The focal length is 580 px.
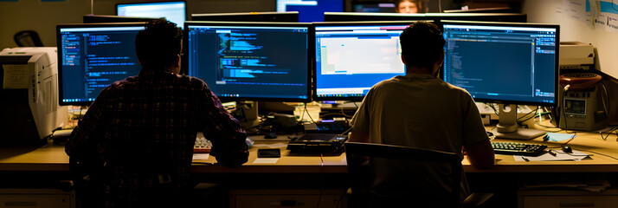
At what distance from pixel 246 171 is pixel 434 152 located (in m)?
0.81

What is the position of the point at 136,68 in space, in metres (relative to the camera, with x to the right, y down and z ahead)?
(-0.80, -0.16, 2.69)

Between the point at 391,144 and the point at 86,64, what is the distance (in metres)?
1.53

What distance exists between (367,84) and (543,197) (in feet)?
2.97

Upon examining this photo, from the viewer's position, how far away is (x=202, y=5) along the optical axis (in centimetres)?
598

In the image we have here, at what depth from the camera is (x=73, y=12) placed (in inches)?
237

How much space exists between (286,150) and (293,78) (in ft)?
1.35

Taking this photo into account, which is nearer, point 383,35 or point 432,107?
point 432,107

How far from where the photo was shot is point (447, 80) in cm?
268

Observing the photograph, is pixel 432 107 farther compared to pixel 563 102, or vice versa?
pixel 563 102

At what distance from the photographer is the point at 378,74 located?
270cm

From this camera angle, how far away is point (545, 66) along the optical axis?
2.52 metres

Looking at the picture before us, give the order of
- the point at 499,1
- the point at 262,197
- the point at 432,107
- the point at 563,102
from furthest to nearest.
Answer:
the point at 499,1
the point at 563,102
the point at 262,197
the point at 432,107

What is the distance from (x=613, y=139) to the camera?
2549 mm

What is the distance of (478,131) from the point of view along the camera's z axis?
1886 mm

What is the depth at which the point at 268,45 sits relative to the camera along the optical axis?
8.73 feet

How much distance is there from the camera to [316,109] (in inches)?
133

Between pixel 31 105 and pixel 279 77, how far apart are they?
107 cm

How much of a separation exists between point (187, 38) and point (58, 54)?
1.92 feet

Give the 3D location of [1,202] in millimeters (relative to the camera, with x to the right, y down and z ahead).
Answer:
(-1251, 400, 2371)

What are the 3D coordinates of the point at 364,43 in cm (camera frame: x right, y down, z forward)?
(26, -28, 267)

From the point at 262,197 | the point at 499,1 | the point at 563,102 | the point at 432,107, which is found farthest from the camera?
the point at 499,1

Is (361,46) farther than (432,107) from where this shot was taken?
Yes
